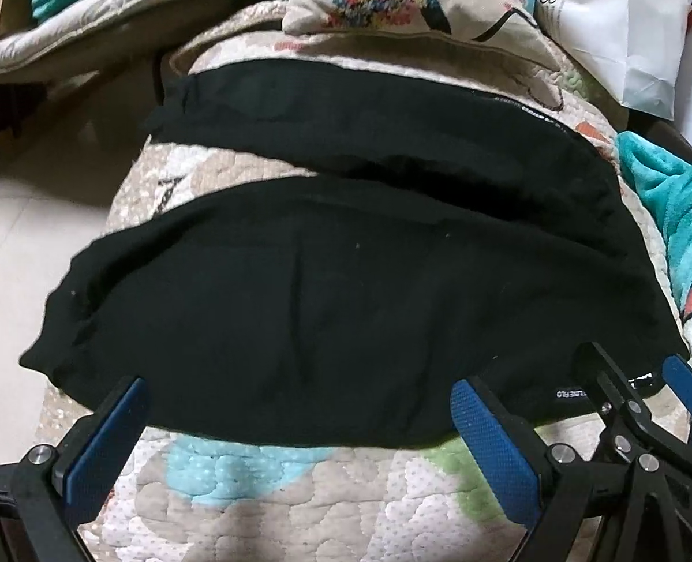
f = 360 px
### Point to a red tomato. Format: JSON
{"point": null}

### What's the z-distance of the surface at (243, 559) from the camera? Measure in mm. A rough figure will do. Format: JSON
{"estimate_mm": 126}

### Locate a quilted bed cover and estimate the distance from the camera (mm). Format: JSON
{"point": [275, 508], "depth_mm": 143}

